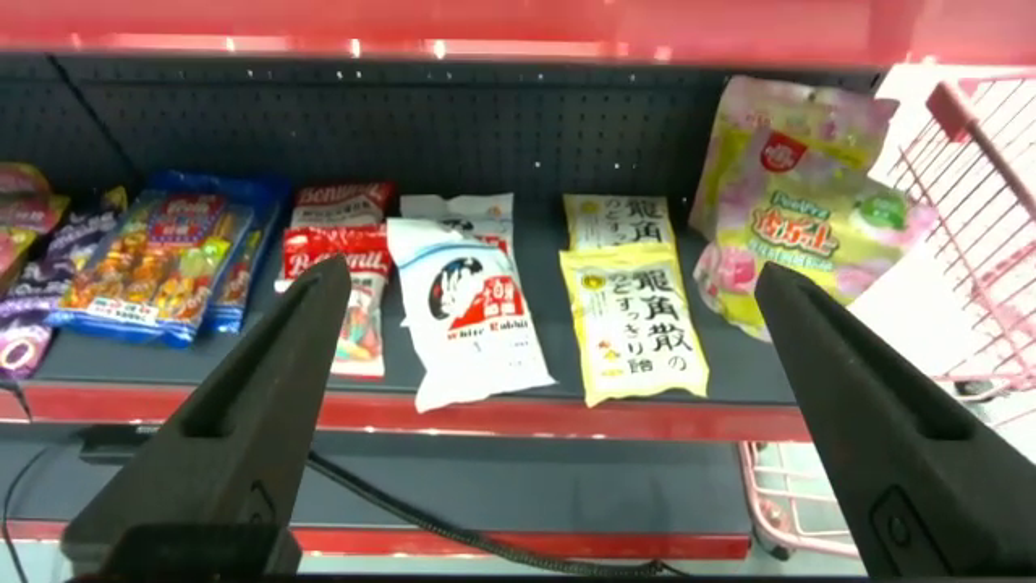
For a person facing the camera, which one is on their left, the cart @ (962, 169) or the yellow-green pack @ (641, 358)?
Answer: the cart
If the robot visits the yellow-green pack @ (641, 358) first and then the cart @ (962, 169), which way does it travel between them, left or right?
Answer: right
